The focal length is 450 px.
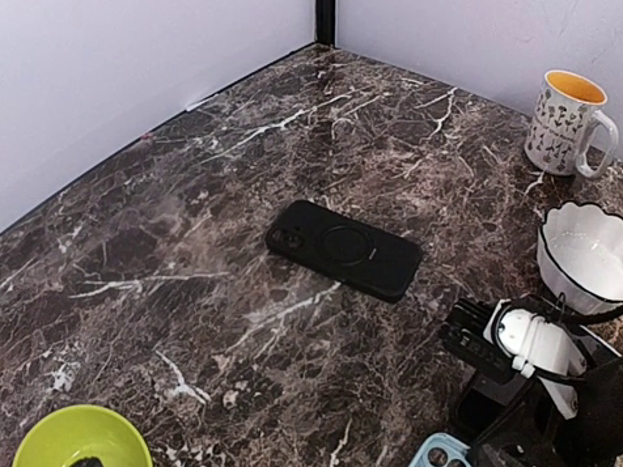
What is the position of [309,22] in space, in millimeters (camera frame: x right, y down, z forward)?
(1, -427, 845)

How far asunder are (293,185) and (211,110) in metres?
0.22

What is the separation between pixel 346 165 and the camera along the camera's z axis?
1.820 feet

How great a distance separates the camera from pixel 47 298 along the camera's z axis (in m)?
0.41

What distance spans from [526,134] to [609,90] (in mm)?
180

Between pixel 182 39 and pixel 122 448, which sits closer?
pixel 122 448

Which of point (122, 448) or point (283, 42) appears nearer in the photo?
point (122, 448)

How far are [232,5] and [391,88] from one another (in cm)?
29.5

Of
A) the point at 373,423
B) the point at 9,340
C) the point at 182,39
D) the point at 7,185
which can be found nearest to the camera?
the point at 373,423

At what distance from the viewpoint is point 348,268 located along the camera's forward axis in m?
0.43

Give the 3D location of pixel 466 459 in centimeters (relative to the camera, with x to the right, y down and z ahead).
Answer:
(12.2, 17.1, 30.1)

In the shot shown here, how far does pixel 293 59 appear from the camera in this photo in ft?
2.56

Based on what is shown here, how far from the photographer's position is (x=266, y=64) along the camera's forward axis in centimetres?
79.7

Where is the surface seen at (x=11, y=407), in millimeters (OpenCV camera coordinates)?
(-271, 157, 322)

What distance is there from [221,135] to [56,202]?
0.24 m

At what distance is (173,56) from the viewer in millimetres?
621

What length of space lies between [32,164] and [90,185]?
0.09 m

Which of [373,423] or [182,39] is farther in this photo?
[182,39]

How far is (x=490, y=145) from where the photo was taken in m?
0.59

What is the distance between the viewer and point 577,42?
1.930 ft

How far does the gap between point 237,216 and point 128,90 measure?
274mm

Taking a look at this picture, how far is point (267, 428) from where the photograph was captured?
0.33 meters

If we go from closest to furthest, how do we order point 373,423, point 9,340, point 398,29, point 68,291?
1. point 373,423
2. point 9,340
3. point 68,291
4. point 398,29
